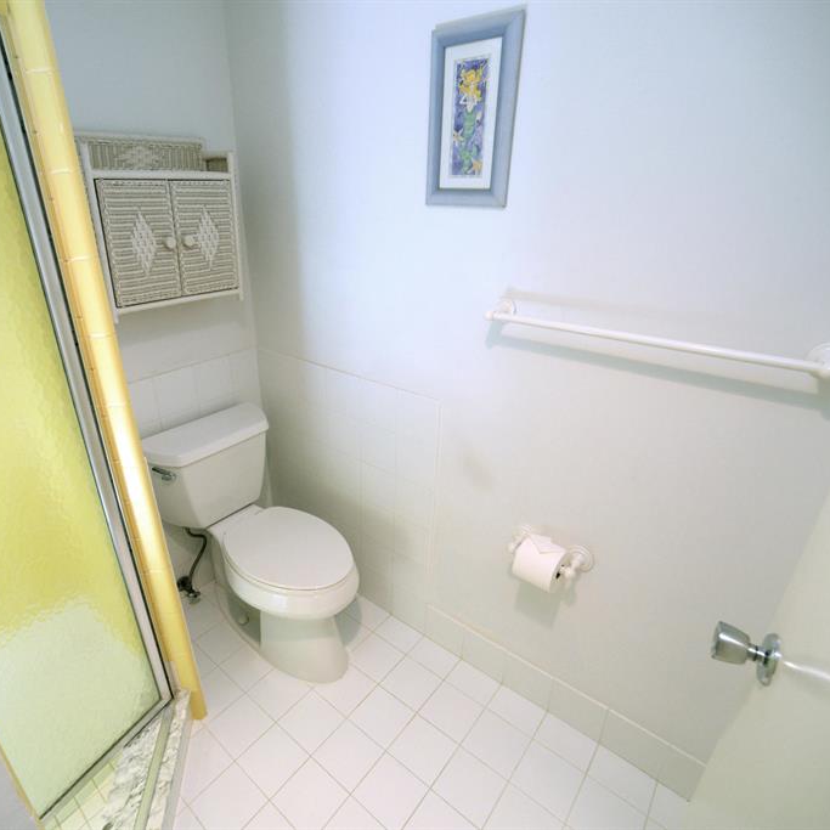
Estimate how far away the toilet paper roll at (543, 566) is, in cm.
127.4
